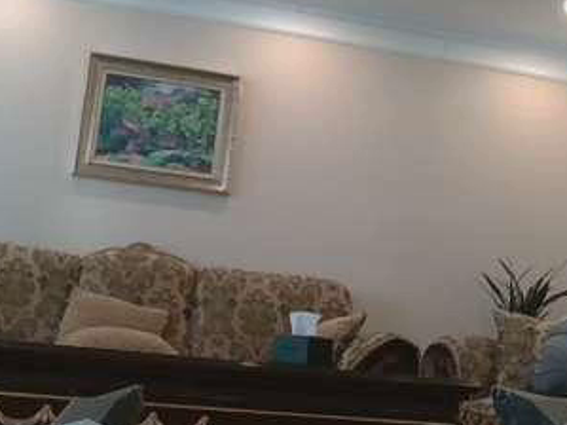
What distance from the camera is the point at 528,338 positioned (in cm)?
259.0

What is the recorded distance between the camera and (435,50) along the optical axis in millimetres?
4259

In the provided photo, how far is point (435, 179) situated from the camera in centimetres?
409.1

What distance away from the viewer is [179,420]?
1.551 meters

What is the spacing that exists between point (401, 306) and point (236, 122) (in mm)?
1291

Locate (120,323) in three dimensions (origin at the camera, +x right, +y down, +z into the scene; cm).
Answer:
(-70.6, 48.3, 320.7)

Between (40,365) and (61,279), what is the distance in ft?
6.141

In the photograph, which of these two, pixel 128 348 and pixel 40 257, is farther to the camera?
pixel 40 257

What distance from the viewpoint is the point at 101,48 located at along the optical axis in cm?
383.0

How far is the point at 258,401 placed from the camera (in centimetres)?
159.3

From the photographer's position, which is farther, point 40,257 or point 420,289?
point 420,289

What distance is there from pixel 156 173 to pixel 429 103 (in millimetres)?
1575

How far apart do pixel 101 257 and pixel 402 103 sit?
1856mm

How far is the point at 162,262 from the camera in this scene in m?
3.451

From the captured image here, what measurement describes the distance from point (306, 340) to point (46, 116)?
7.501ft

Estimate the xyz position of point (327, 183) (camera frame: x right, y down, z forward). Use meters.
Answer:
(0.230, -0.153, 3.943)

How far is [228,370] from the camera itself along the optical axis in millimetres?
1542

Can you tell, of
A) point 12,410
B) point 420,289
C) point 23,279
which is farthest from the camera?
point 420,289

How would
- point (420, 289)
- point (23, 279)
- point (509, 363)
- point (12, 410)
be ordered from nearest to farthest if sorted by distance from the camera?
point (12, 410) < point (509, 363) < point (23, 279) < point (420, 289)

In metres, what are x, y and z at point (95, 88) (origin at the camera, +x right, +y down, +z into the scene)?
(-0.949, -0.626, 3.772)

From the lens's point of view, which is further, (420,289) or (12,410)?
(420,289)

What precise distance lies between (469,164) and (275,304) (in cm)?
146.9

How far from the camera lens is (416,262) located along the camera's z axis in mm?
3952
